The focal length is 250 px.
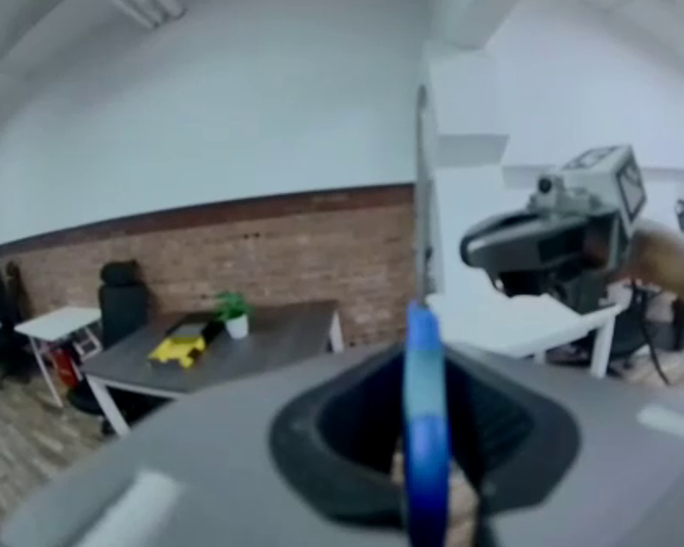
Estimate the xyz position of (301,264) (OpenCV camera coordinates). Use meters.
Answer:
(-0.236, -0.050, 1.503)

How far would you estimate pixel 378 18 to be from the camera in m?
0.97

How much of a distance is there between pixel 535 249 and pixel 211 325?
1.37 m

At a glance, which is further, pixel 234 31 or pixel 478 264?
pixel 234 31

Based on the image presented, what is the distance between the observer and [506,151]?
3.469 feet

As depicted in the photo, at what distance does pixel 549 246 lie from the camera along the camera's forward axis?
5.39 inches

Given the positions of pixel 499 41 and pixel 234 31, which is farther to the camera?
pixel 234 31

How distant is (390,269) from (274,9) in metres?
1.77

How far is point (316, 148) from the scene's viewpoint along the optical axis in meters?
1.21

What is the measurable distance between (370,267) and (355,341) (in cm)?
48.6

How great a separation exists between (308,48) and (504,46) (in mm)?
1216

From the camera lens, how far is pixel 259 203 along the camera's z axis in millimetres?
1437

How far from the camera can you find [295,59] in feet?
3.57

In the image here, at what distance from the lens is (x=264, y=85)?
3.753 ft

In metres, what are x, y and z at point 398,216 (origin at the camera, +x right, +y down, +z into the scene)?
(0.321, -0.325, 1.384)

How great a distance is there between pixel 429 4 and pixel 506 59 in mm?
602

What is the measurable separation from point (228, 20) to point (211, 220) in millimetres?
1252

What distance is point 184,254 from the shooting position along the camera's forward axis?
1562mm

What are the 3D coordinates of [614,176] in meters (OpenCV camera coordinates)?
(0.204, -0.065, 0.104)

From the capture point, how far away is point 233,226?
1485mm

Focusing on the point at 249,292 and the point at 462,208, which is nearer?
the point at 462,208
